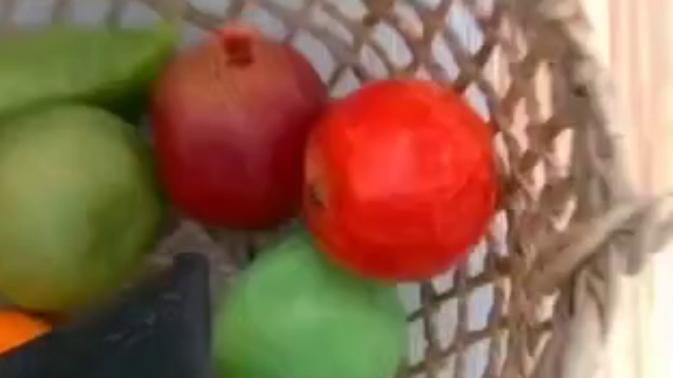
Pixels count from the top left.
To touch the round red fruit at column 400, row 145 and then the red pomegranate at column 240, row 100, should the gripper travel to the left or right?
Left.
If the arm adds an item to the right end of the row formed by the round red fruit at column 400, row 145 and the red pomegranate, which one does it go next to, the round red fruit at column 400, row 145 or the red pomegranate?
The round red fruit.
